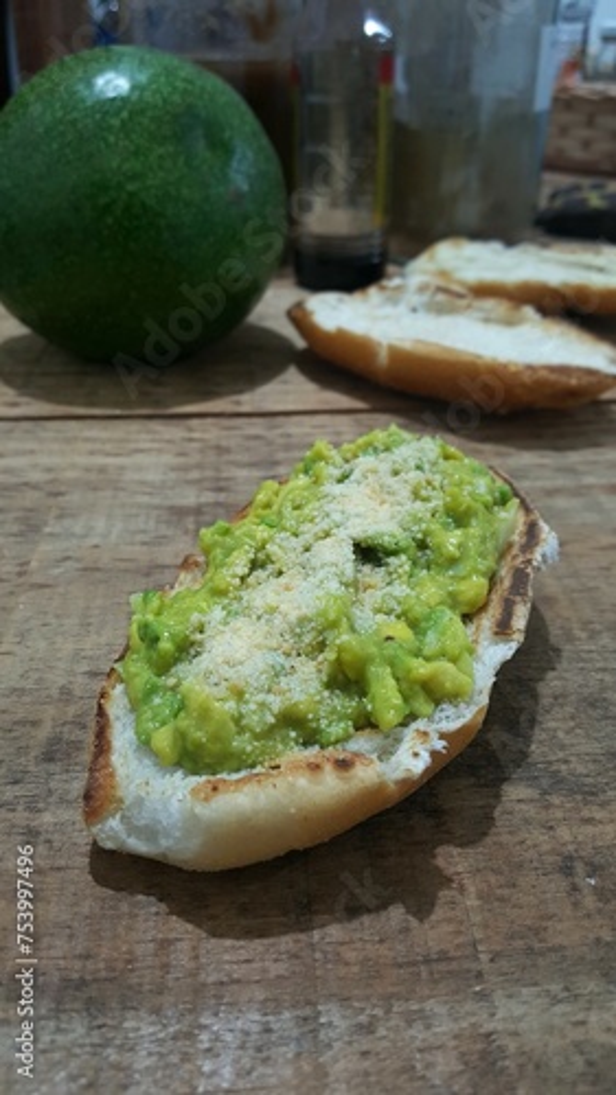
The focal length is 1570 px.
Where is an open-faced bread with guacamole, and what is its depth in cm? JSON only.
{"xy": [316, 655], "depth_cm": 33.2}
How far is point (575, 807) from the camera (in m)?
0.345
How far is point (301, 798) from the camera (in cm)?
31.5
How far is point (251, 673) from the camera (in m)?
0.322
